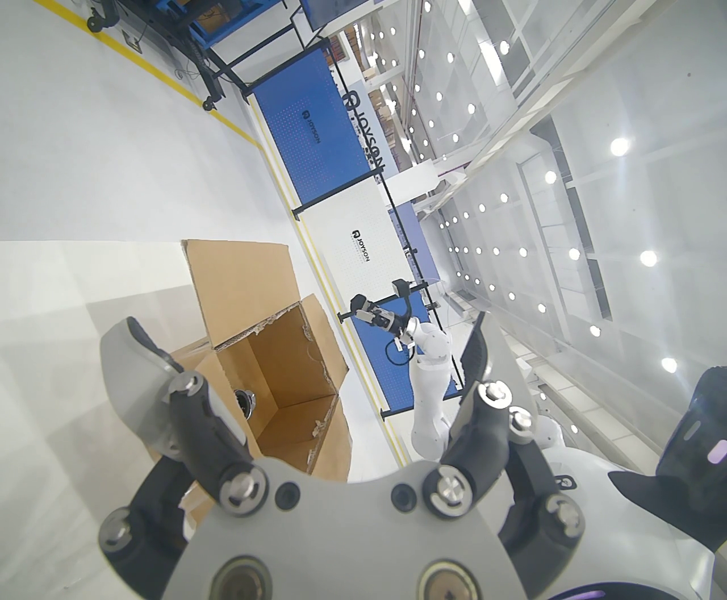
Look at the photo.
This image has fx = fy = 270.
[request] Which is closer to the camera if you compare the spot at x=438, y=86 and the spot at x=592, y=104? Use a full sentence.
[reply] Between the spot at x=592, y=104 and the spot at x=438, y=86, the nearer to the camera turns out to be the spot at x=592, y=104.
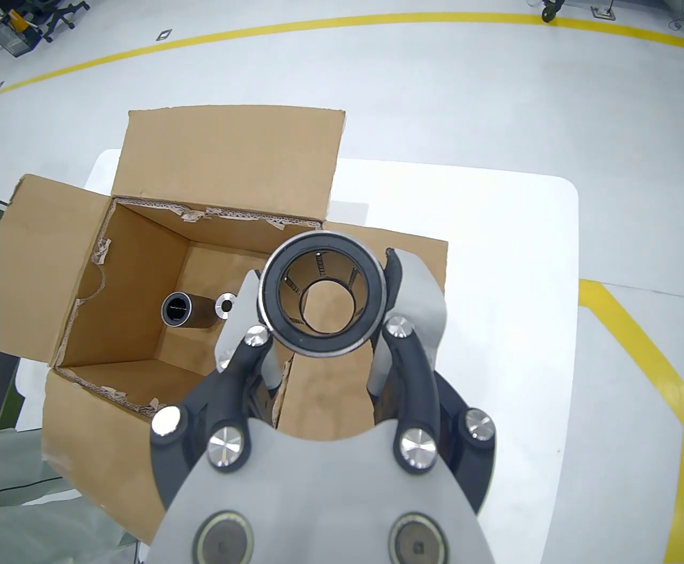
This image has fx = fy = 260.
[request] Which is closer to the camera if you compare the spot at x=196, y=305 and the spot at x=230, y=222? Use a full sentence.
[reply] Between the spot at x=230, y=222 and the spot at x=196, y=305, the nearer to the camera turns out to be the spot at x=230, y=222.
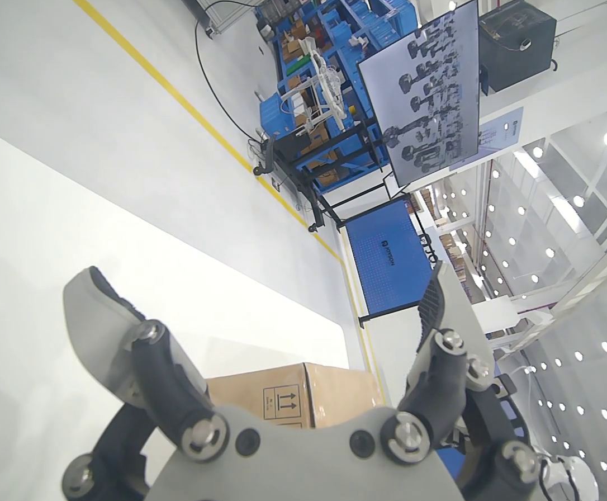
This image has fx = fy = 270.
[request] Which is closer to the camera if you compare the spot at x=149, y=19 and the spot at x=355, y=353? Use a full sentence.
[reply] Between the spot at x=355, y=353 and the spot at x=149, y=19, the nearer to the camera turns out to be the spot at x=149, y=19.
